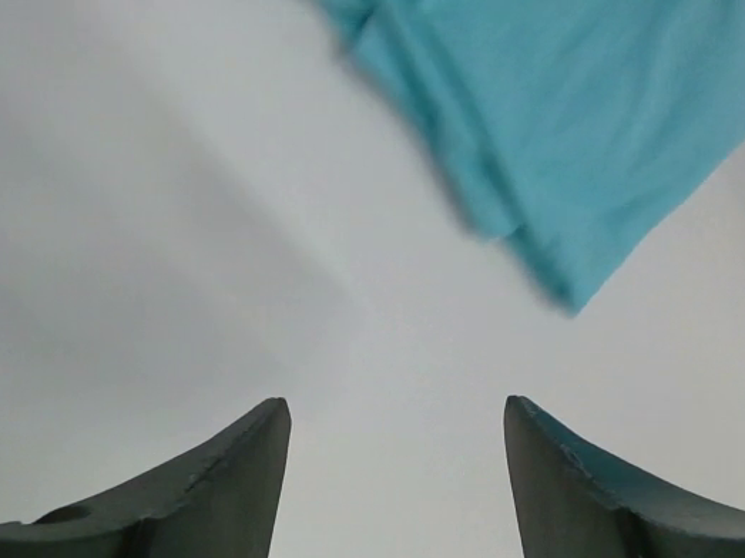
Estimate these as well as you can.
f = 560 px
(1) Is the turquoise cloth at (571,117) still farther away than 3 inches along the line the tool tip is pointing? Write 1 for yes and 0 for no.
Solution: 1
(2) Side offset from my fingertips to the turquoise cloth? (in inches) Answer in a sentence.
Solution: For the fingers to line up with the turquoise cloth, the hand should shift 3.2 inches right.
